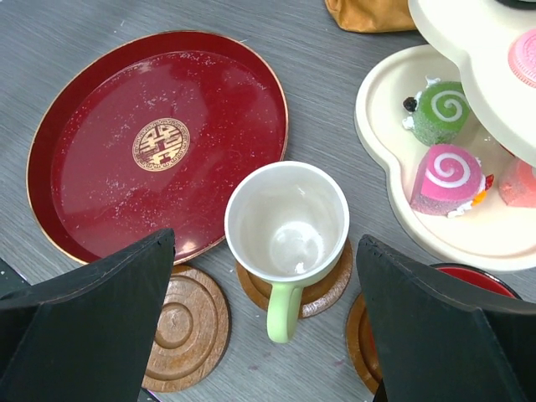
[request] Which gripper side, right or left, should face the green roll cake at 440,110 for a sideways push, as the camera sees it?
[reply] Right.
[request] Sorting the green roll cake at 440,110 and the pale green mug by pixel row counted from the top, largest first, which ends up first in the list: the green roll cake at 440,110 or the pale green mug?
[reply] The pale green mug.
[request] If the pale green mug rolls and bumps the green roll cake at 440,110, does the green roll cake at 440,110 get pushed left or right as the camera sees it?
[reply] Right.
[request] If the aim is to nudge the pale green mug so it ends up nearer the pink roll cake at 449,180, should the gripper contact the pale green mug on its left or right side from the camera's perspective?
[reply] Left.
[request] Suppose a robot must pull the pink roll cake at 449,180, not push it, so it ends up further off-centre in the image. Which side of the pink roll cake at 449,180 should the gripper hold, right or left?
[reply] Right.
